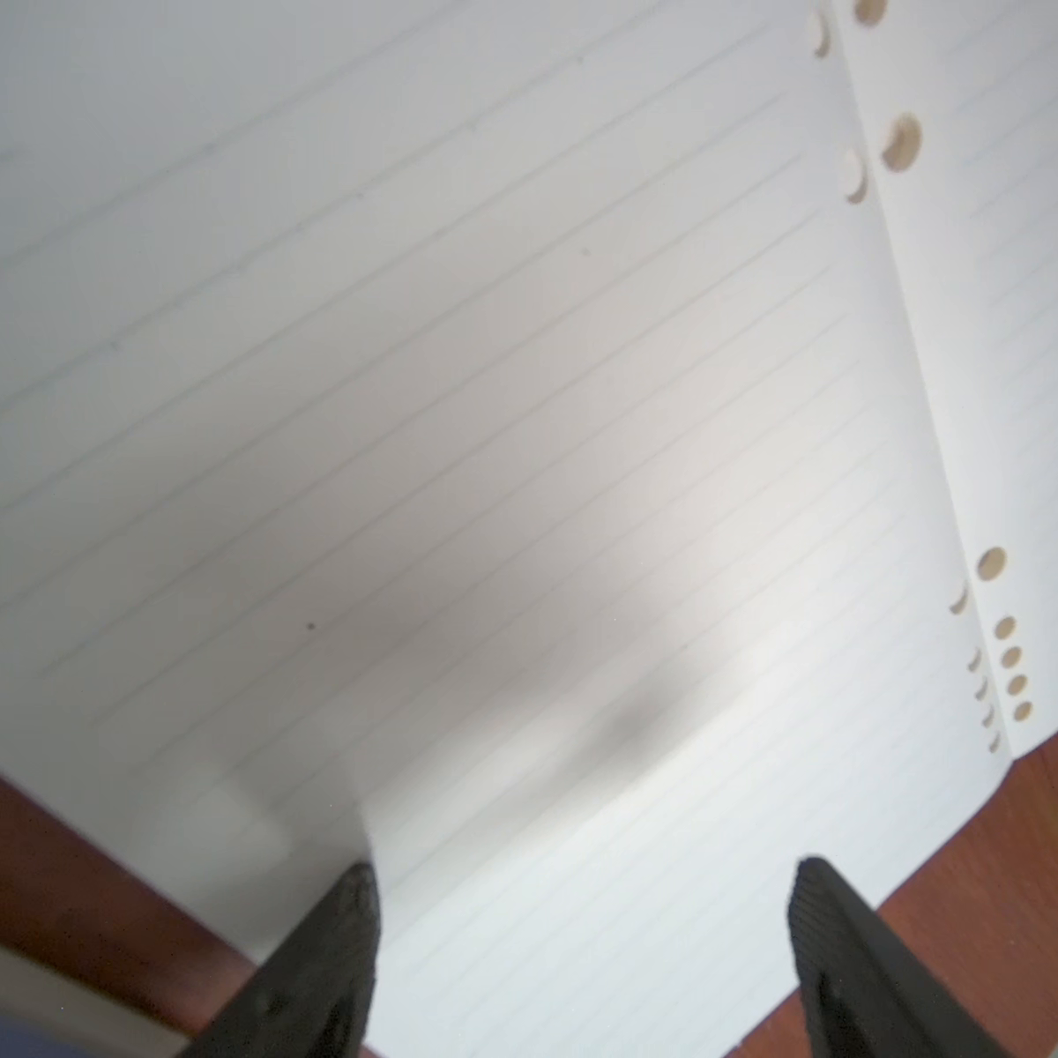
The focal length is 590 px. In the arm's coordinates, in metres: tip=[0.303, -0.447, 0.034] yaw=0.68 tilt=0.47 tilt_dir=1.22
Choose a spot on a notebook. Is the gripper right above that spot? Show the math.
Notebook: pixel (510, 450)
Spot straight below the gripper: (565, 816)
Gap right in the picture ≈ -0.010 m
Gap up in the picture ≈ 0.063 m
Picture right, in the arm's axes = (cos(yaw), sin(yaw)) = (cos(0.68), sin(0.68)) = (0.778, 0.629)
Picture up, in the arm's axes = (-sin(yaw), cos(yaw)) = (-0.629, 0.778)
Move = gap right × picture right + gap up × picture up = -0.010 × (0.778, 0.629) + 0.063 × (-0.629, 0.778) = (-0.047, 0.043) m
New position = tip + move = (0.303, -0.447) + (-0.047, 0.043) = (0.256, -0.404) m
Length of the move = √((-0.047)² + 0.043²) = 0.064 m
Lined up (within 0.02 m)? 0.064 ≥ 0.02, so no
